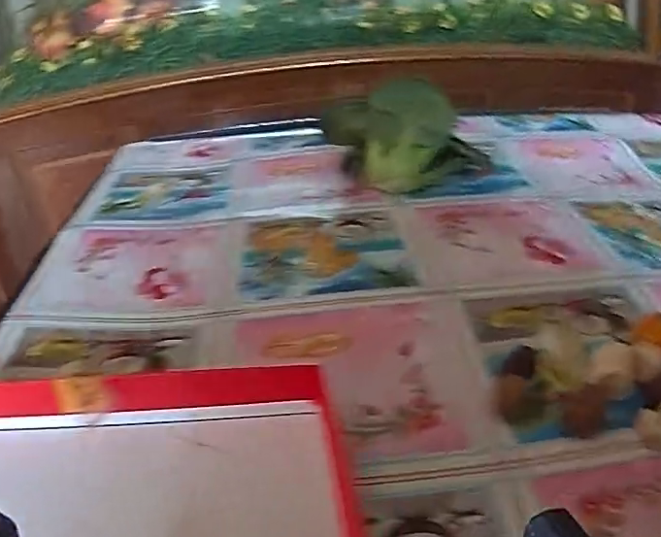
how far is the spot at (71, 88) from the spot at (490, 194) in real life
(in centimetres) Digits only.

111.9

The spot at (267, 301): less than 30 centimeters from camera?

no

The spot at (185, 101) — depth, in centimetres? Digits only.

127.9

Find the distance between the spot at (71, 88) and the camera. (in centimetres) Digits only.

127.6

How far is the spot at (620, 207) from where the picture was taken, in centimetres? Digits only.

49.9

